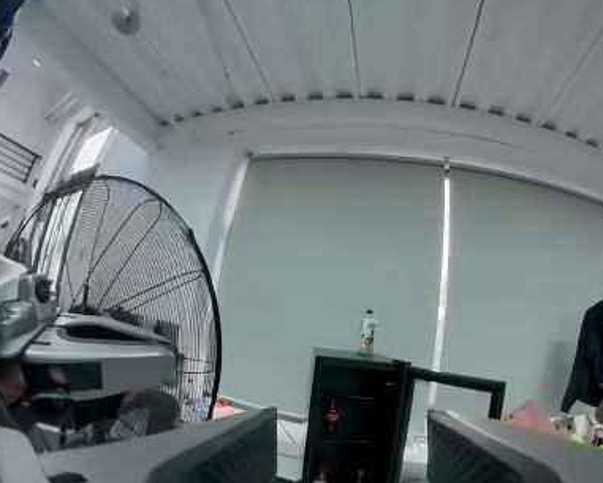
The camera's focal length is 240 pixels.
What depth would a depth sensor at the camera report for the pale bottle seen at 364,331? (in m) 1.14 m or so.
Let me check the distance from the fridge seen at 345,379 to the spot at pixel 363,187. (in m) The distance is about 1.68 m.
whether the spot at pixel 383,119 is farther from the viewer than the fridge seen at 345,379 Yep.
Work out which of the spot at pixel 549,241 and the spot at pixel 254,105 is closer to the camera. Going with the spot at pixel 549,241.
